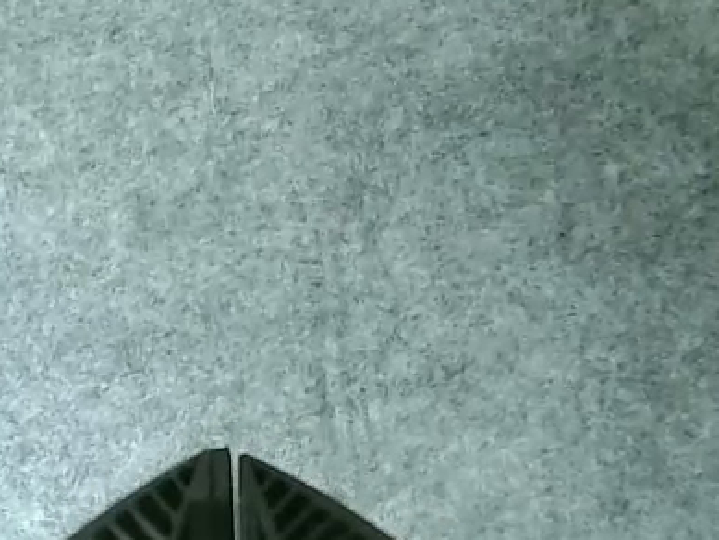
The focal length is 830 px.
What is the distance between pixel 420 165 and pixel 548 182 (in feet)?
0.13

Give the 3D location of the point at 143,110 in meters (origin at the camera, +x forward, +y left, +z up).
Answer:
(0.277, 0.072, 0.053)

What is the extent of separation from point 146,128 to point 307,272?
2.85 inches

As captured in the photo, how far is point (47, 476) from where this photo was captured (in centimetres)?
27.9

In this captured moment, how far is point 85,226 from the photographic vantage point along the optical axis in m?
0.28

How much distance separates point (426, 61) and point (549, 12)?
0.04 metres

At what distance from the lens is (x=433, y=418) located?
267 mm

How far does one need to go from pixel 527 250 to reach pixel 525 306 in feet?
0.06

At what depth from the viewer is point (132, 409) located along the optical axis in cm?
27.6

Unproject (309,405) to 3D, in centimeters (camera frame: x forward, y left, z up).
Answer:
(27.1, 1.6, -4.4)

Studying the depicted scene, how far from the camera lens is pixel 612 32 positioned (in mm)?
264

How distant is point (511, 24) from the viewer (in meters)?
0.27

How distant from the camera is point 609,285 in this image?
10.34 inches

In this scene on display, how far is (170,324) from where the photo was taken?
0.28m

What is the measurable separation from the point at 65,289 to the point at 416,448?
0.13 meters

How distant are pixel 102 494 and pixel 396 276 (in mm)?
126

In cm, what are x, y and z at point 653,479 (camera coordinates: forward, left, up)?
(26.1, -8.9, -6.4)

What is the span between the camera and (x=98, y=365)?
27.8cm
